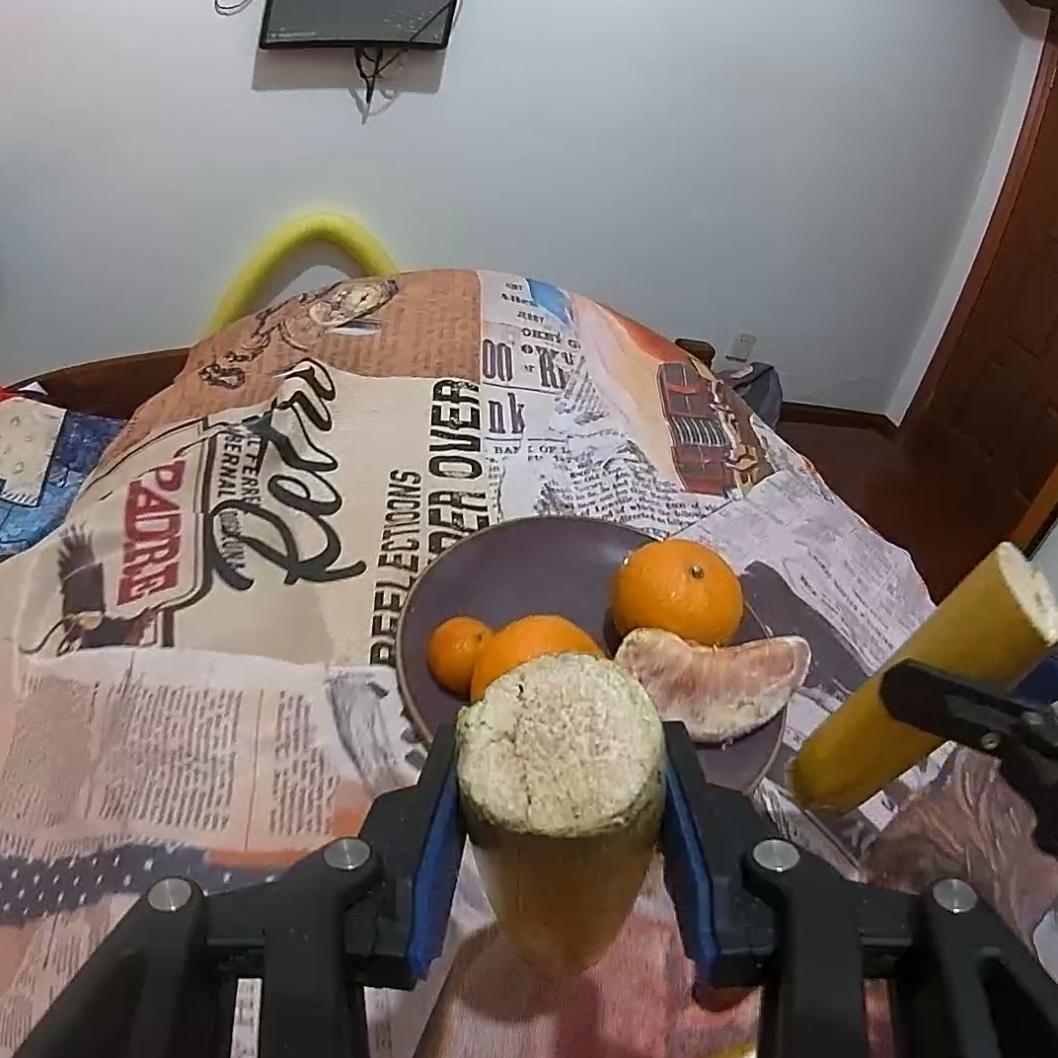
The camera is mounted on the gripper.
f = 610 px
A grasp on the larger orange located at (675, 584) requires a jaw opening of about 6.4 cm.
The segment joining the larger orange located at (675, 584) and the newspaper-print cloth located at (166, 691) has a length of 24.0 cm.
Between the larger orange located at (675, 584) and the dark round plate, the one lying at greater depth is the dark round plate.
